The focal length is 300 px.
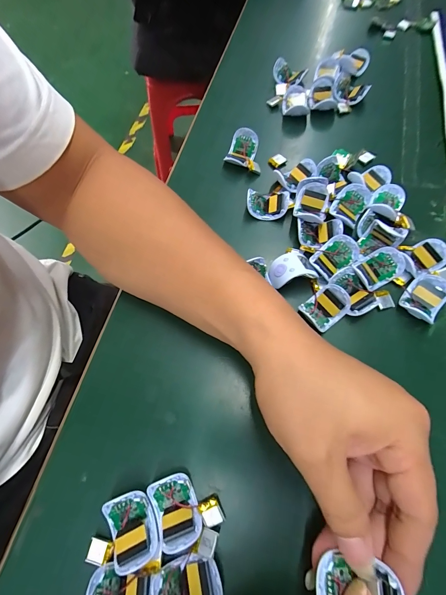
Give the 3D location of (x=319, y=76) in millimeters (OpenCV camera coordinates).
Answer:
(119, -272, 365)

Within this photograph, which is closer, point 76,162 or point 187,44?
point 76,162

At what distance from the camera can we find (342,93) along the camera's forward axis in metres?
0.365

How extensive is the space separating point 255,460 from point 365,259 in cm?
28.1

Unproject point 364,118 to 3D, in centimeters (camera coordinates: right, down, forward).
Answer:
(16.9, -21.4, 35.4)

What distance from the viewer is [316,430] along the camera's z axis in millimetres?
146

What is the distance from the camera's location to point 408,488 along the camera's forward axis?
0.145 m

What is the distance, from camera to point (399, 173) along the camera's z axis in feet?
1.036

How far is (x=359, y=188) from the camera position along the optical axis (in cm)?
28.6

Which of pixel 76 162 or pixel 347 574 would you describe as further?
pixel 76 162

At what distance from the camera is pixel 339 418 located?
0.480 ft

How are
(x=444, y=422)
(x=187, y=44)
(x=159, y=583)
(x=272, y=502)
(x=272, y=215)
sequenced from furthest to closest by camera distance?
(x=187, y=44)
(x=272, y=502)
(x=272, y=215)
(x=444, y=422)
(x=159, y=583)

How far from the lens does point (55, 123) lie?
0.212m

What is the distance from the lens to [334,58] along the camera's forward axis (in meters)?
0.370

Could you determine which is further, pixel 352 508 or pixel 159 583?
pixel 159 583

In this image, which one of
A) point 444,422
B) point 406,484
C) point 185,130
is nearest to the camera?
point 406,484

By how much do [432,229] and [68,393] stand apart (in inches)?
16.53

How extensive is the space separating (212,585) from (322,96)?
18.85 inches

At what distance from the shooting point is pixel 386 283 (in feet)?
0.883

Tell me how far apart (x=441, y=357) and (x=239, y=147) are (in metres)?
0.288

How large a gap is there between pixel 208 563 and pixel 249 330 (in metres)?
0.155

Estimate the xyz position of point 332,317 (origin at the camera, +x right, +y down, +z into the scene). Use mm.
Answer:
(95, 18, 257)

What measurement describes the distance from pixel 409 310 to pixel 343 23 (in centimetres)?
45.2
